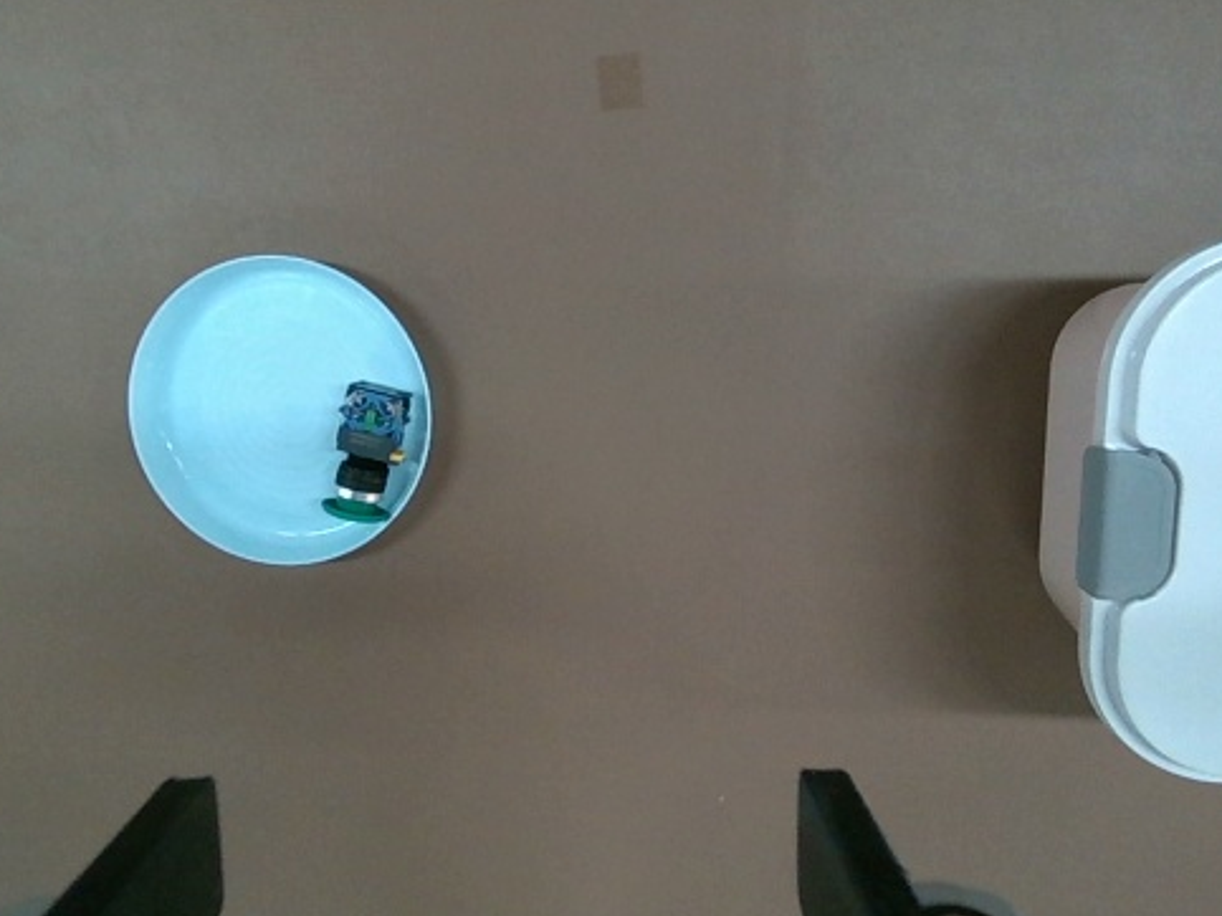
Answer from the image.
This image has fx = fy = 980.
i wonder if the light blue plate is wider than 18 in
no
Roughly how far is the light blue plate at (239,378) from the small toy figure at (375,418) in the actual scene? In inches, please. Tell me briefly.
Around 3.9 in.
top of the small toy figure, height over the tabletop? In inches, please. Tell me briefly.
It reaches 1.3 in.
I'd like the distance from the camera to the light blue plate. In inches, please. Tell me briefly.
23.4 in from the camera.
